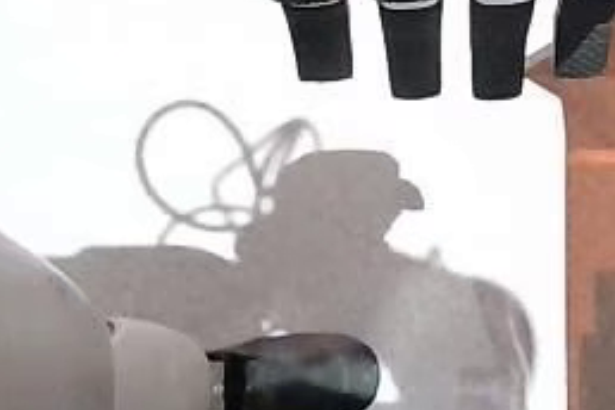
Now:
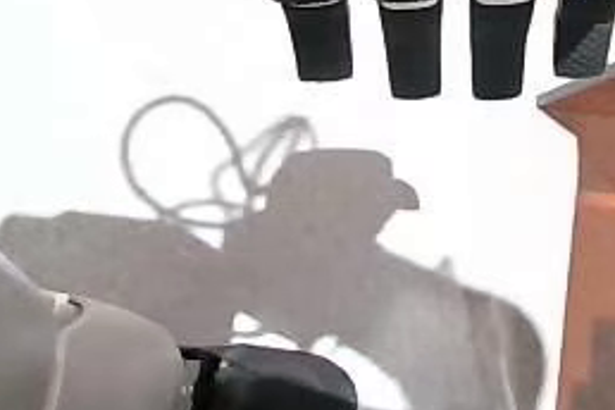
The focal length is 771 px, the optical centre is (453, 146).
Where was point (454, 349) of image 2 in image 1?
[463, 314]
